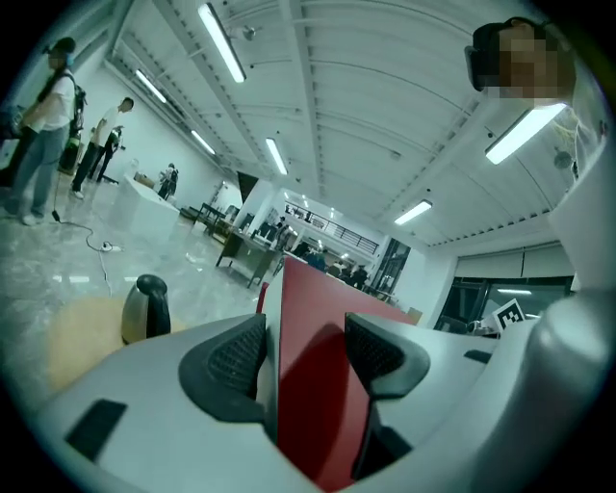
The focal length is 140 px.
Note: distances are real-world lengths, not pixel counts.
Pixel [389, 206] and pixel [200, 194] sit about 6.06 m from each other.
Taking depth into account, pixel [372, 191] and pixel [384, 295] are 3.64 m apart.
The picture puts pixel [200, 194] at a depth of 4.44 m.
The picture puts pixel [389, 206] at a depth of 3.31 m.
